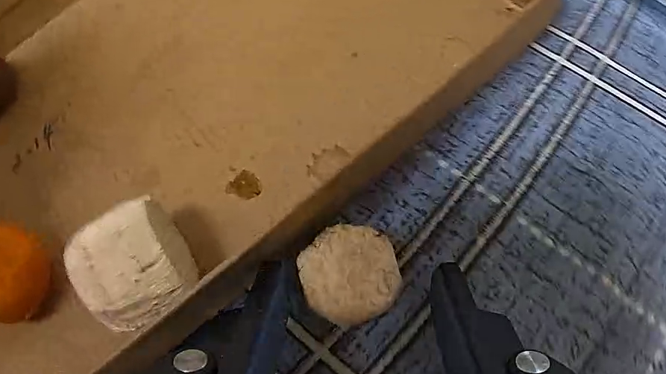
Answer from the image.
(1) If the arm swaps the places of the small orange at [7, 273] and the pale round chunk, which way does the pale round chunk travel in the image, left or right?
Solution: left
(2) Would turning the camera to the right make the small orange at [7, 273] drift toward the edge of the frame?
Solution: yes
